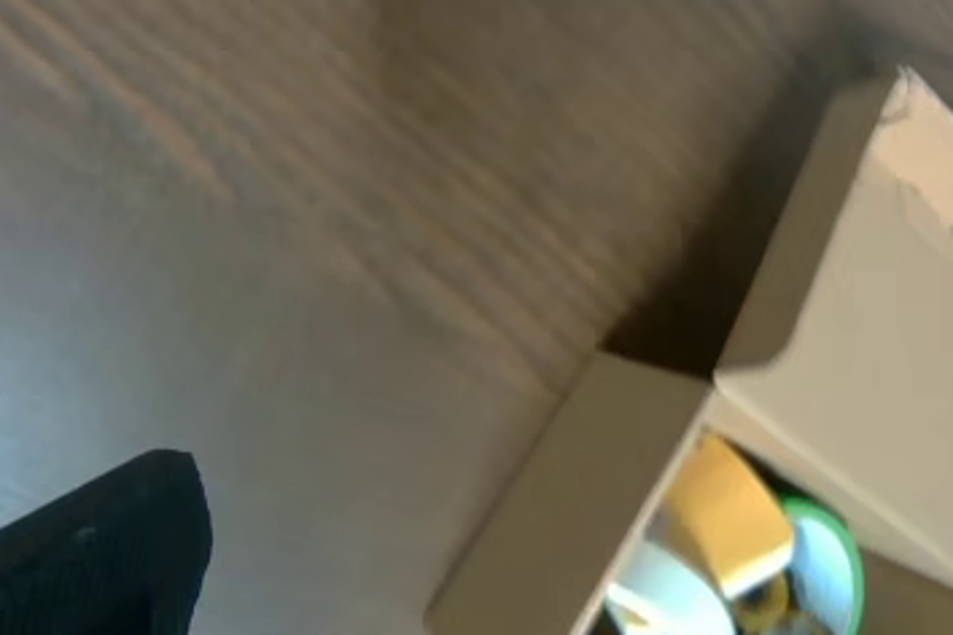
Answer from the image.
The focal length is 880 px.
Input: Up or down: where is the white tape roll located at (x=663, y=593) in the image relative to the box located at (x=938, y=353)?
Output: Down.
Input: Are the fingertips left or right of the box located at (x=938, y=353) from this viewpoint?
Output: Left.
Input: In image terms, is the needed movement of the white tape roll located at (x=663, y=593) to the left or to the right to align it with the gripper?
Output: Left.
